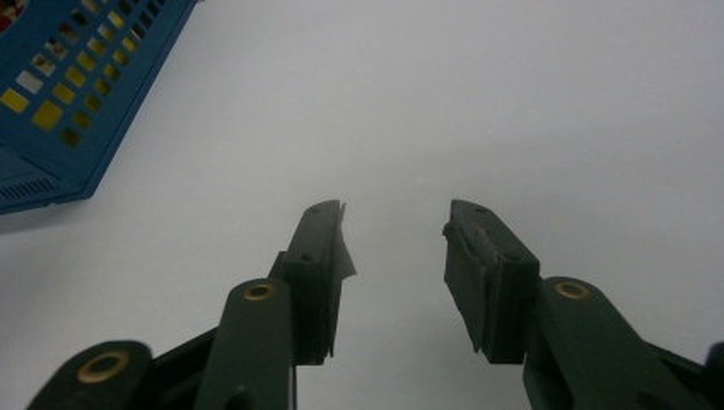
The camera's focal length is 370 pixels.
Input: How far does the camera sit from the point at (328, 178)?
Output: That's 7.6 inches.
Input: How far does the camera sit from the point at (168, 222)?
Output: That's 8.7 inches.
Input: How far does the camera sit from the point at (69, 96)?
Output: That's 10.4 inches.
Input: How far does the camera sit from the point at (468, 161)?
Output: That's 6.6 inches.
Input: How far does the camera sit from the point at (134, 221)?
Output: That's 9.2 inches.
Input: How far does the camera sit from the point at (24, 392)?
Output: That's 7.5 inches.
